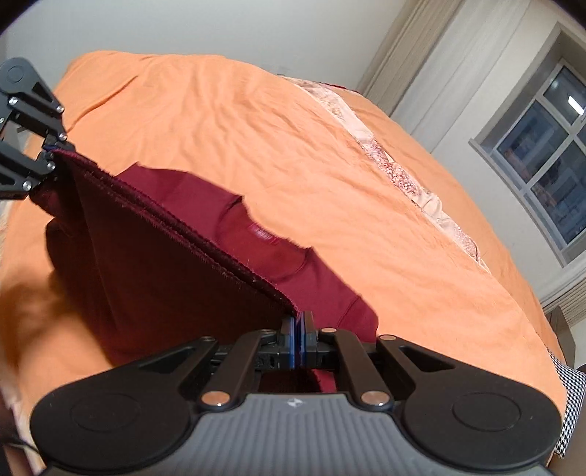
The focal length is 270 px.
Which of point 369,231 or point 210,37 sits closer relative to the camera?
point 369,231

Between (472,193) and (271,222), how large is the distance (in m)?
2.11

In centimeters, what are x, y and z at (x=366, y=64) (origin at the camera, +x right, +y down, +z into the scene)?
(62.6, -185.7, 206.4)

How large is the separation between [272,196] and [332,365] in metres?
0.45

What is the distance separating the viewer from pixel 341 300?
433mm

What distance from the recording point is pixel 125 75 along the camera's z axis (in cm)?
55.7

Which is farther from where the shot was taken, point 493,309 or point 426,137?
point 426,137

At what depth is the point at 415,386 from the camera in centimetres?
6.0

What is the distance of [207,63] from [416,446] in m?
1.01

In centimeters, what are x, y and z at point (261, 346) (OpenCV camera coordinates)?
(-1.4, 3.2, 9.5)

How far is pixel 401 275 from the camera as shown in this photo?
20.25 inches

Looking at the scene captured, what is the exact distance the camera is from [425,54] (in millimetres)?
1646

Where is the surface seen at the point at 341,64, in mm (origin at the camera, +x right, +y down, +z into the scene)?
(366, -1749, 1978)

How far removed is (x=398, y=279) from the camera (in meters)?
0.51

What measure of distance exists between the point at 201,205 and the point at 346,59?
2.34 m

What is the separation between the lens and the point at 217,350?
0.09 meters

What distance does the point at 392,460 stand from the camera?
3.8 cm

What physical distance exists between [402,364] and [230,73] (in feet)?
3.09

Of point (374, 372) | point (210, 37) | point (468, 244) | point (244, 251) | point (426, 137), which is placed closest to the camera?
point (374, 372)

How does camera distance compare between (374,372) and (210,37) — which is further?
(210,37)

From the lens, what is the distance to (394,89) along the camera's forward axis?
6.689ft

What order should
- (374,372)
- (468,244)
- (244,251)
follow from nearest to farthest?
(374,372) → (244,251) → (468,244)

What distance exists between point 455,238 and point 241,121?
0.66m
